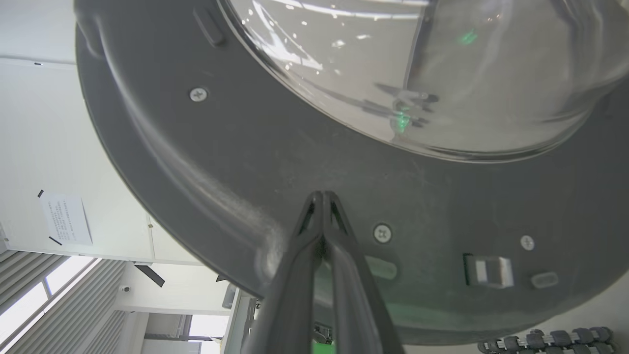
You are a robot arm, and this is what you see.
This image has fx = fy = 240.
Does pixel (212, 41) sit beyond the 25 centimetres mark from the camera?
no
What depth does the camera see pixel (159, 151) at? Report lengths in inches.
About 3.9 inches from the camera.
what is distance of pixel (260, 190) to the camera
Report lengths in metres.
I'd say 0.095 metres.
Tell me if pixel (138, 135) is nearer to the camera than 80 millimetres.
no
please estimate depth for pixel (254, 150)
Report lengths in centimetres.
Its depth is about 9.9 centimetres.
